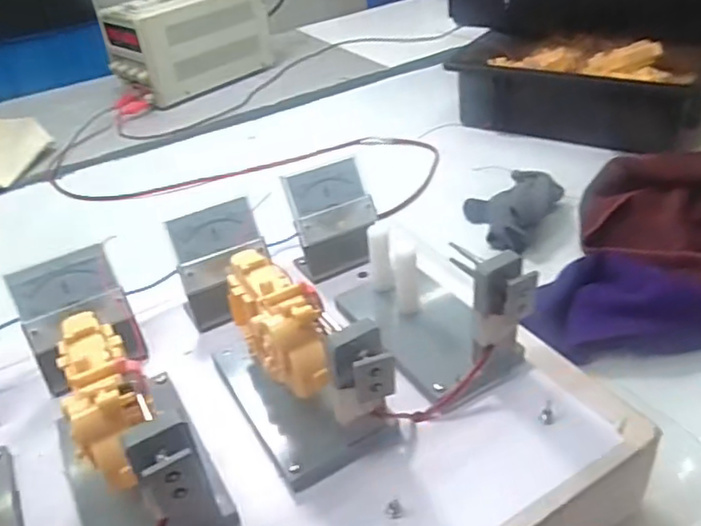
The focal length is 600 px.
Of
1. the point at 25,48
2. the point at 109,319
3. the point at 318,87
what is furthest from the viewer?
the point at 25,48

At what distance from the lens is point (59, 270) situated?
1.252ft

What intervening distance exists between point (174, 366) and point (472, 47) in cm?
64.8

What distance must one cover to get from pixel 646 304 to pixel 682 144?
1.217 ft

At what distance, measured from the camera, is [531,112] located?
768mm

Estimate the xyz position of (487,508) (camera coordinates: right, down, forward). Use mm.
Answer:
(68, 122, 299)

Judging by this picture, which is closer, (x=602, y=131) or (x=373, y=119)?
(x=602, y=131)

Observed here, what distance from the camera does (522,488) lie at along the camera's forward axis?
0.307 metres

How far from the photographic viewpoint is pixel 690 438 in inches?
16.11

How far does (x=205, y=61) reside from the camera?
101.0 centimetres

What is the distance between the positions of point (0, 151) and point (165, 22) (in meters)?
0.309

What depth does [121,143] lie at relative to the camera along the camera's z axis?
0.888m

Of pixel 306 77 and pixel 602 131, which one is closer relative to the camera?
pixel 602 131

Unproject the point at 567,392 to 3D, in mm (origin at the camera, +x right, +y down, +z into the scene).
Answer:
(128, 76, 354)

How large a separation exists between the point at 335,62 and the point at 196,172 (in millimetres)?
433

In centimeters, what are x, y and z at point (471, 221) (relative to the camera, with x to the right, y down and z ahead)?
(12.9, -4.5, 63.8)

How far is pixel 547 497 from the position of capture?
30.1 centimetres

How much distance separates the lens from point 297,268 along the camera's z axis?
480 mm

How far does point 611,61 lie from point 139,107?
0.715 m

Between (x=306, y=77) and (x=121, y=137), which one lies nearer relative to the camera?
(x=121, y=137)

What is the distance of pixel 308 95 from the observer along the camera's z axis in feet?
3.339

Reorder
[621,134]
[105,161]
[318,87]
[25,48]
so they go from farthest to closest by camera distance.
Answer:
[25,48] > [318,87] > [105,161] > [621,134]

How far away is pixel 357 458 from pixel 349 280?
0.163 metres
